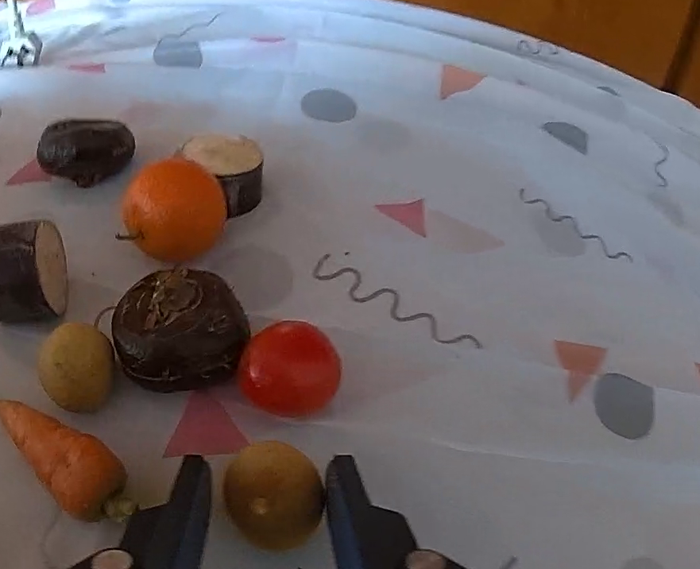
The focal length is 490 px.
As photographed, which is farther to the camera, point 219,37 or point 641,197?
point 219,37

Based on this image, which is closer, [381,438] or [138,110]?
[381,438]

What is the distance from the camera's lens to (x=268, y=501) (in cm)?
10.7

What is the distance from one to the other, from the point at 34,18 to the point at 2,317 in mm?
374

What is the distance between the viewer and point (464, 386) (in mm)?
160

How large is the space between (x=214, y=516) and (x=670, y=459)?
16.5cm

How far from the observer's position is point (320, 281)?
7.20 inches

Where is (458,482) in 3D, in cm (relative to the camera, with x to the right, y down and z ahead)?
(3.4, 5.8, 13.7)

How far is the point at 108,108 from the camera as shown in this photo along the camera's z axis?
0.243 metres

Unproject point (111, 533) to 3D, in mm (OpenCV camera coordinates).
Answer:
(-64, 68, 110)

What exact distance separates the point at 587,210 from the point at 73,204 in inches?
10.02

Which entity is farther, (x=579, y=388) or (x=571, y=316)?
(x=571, y=316)

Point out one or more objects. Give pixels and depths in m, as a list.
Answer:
- tomato (290,369): 0.133 m
- carrot (63,461): 0.105 m
- small yellow-brown round fruit (274,497): 0.108 m

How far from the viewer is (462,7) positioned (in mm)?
342

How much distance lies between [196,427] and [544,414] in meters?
0.116

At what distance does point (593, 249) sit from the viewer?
22.1 cm

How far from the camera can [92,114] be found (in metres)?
0.240

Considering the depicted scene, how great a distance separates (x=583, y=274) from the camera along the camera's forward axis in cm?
20.7
